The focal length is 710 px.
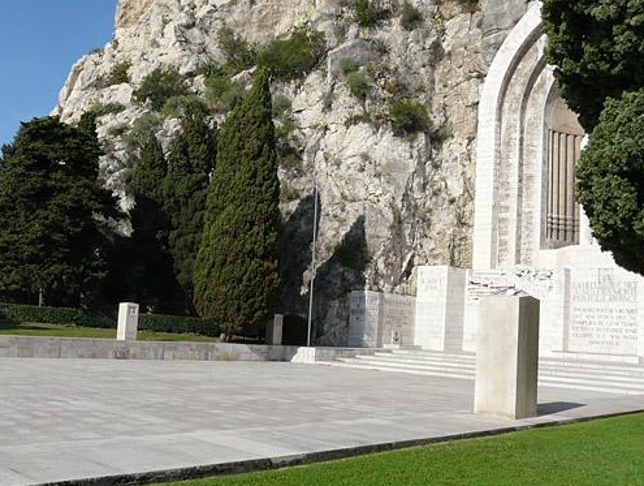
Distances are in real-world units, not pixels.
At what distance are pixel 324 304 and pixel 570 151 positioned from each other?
10828 millimetres

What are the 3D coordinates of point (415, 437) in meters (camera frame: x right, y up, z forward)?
(0.85, -1.76, 6.48)

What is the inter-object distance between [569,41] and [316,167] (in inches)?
905

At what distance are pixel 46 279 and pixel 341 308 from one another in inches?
395

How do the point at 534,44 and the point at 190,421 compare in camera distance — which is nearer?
the point at 190,421

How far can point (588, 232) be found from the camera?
23112 mm

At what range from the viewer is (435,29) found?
32081 millimetres

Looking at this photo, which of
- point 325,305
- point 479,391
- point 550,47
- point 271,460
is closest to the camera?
point 271,460

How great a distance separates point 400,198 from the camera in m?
27.4

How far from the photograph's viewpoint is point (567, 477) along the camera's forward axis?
208 inches

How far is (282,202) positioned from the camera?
28.4 meters

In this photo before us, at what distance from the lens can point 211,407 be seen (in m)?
8.60

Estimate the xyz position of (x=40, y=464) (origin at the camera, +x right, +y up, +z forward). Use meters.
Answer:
(-1.87, -1.47, 4.71)

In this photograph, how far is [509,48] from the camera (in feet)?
85.7

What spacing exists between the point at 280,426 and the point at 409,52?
2652cm

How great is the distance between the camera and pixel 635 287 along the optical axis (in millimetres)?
19393

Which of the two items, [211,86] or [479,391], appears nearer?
[479,391]

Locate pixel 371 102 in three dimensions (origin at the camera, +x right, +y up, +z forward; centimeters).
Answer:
(203, 576, 2919)

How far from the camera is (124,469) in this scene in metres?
4.63

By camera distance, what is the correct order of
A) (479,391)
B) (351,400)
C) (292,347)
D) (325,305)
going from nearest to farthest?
(479,391) < (351,400) < (292,347) < (325,305)

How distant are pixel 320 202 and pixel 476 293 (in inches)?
288

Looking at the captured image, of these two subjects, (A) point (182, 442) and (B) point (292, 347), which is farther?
(B) point (292, 347)

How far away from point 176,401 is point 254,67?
88.3 ft
